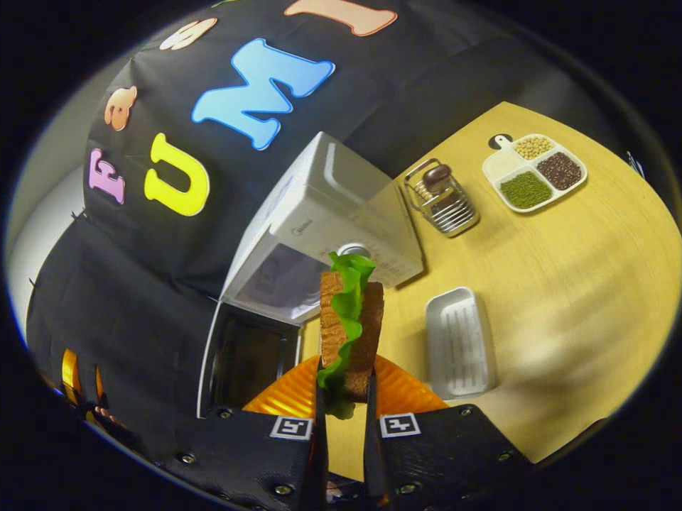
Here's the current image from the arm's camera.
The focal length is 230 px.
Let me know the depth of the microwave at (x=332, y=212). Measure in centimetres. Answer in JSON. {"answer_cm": 25.2}
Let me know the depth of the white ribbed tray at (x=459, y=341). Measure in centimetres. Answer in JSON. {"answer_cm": 25.7}
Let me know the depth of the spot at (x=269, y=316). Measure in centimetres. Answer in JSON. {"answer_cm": 55.4}
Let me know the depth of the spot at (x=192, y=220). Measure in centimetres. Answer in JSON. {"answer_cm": 70.6}
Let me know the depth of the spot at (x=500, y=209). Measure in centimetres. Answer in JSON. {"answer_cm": 29.5}
